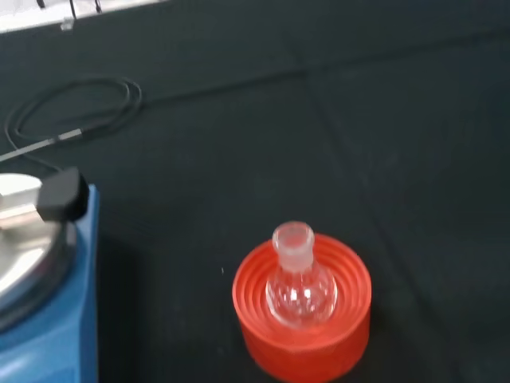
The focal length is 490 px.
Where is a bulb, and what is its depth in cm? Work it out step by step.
Location: (301, 291)
Edges: (302, 223), (302, 327)
Size in pixels = 327 - 223 = 104 px
True size ~ 7.2 cm
Depth = focal length * true size / size in pixels = 490 * 7.2 / 104 = 33.9 cm
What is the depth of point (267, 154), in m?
0.52
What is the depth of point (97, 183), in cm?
51.9
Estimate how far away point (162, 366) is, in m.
0.36
